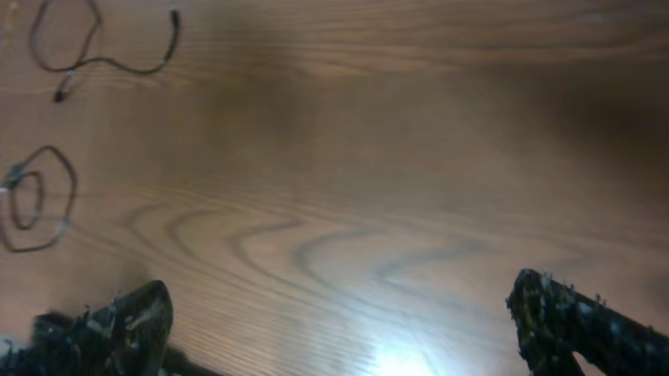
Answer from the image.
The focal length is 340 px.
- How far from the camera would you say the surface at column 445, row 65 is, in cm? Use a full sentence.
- From the lens, the surface at column 445, row 65 is about 36.3 cm away.
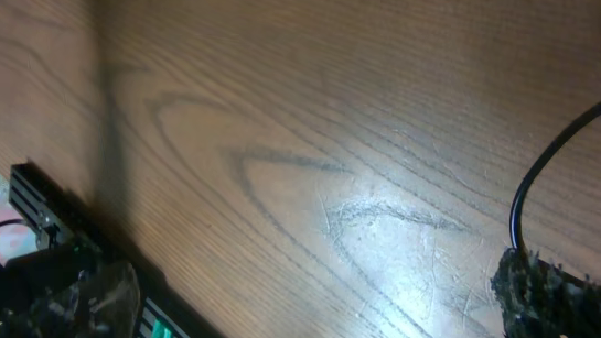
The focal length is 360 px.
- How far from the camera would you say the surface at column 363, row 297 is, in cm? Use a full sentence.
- From the lens, the surface at column 363, row 297 is about 25.1 cm away.
